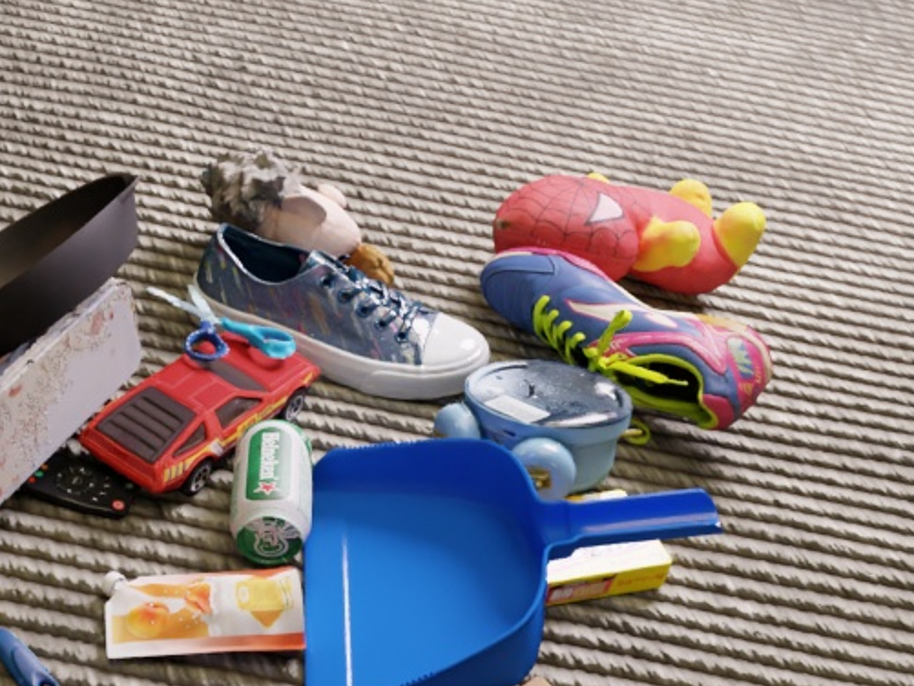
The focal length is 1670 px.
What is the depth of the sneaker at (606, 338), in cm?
124.2
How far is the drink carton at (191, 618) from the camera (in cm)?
103.9
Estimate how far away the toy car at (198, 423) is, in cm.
116.8
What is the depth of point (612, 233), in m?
1.302
